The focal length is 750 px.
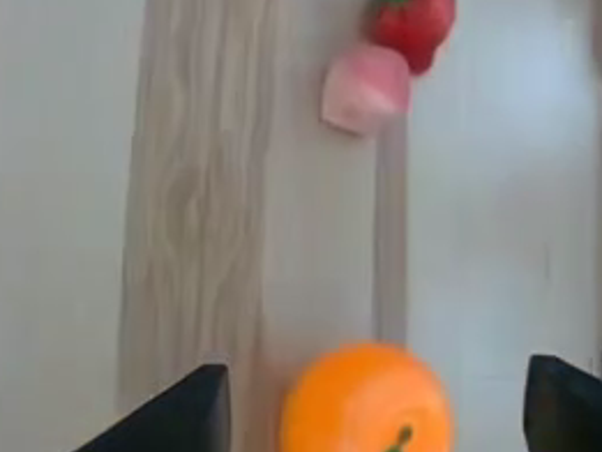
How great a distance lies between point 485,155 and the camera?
303 millimetres

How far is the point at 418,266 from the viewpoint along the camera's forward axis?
0.28 metres

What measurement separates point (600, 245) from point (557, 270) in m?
0.03

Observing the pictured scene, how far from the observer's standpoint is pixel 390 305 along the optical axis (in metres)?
0.27

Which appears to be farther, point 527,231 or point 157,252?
point 527,231

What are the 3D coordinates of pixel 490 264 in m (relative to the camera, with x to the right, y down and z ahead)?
(0.075, 0.015, 0.297)

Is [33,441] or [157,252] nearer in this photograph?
[33,441]

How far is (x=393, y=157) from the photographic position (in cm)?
27.8

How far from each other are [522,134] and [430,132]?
51 mm

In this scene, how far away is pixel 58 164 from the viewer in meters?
0.22

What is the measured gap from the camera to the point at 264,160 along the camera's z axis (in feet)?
0.82

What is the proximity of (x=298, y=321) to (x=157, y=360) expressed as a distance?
5.0 cm

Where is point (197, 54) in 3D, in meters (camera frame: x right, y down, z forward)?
(-0.033, -0.055, 0.244)

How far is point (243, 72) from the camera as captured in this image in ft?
0.83

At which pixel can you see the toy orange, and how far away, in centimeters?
(365, 427), 20.5 centimeters

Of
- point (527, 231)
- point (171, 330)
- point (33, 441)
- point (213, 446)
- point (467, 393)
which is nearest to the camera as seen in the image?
point (213, 446)

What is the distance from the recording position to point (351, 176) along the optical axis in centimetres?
26.8

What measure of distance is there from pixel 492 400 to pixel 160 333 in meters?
0.14
